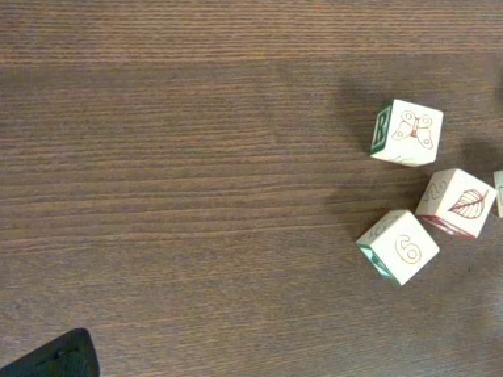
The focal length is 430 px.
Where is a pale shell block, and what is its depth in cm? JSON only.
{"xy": [457, 200], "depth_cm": 24.2}
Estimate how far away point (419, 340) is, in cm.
26.8
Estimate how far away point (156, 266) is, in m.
0.244
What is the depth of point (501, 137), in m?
0.284
